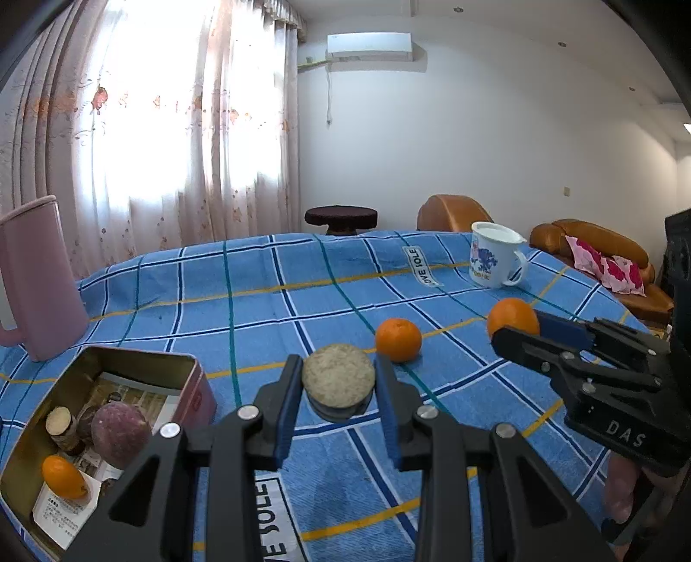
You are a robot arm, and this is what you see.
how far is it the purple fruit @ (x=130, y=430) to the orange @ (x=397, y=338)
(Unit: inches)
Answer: 9.2 in.
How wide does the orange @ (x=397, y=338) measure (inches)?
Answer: 1.8 in.
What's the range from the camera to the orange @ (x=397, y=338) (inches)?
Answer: 9.5 in.
